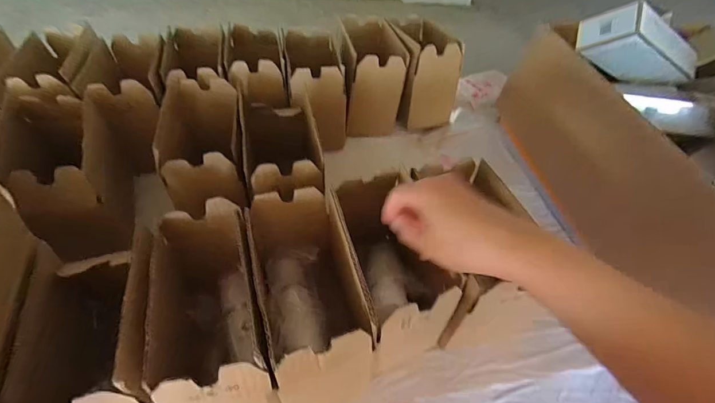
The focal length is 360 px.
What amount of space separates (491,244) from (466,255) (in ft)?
0.060

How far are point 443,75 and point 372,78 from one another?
14.1cm

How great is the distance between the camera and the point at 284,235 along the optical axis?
1.431 feet

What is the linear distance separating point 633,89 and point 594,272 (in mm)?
641

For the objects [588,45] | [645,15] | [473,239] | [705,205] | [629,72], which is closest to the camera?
[473,239]

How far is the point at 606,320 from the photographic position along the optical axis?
0.226m

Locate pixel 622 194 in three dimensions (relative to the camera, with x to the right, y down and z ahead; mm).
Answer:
(345, -10, 470)

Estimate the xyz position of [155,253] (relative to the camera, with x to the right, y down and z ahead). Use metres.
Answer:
(-0.199, 0.051, 0.354)

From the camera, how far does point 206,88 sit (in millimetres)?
575

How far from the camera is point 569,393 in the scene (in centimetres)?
43.9

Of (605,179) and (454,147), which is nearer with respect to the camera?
(605,179)

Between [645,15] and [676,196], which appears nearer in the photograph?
[676,196]

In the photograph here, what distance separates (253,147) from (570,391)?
0.603m

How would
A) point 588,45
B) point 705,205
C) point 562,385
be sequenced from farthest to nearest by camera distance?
point 588,45, point 562,385, point 705,205

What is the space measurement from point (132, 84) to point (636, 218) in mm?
720

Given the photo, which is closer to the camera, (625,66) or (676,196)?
(676,196)

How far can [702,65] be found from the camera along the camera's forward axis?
2.145 ft

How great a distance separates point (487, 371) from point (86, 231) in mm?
634

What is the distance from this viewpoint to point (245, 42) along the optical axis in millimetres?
745

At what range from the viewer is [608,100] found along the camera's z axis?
19.48 inches

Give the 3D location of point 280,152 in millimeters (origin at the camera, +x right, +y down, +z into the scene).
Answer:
(-147, -94, 688)

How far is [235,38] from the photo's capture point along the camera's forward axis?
0.735 meters

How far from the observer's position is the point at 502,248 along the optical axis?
0.806 ft
